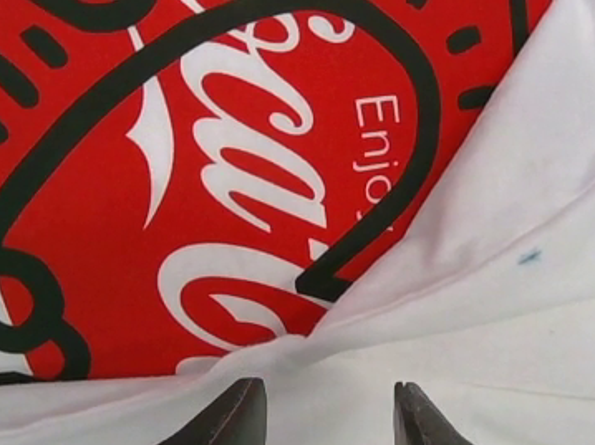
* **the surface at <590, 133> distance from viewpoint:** 21.8 cm
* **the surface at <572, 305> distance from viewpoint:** 21.4 cm
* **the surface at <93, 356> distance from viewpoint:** 18.8 cm
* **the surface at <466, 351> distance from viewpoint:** 20.7 cm
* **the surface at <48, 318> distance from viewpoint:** 18.5 cm
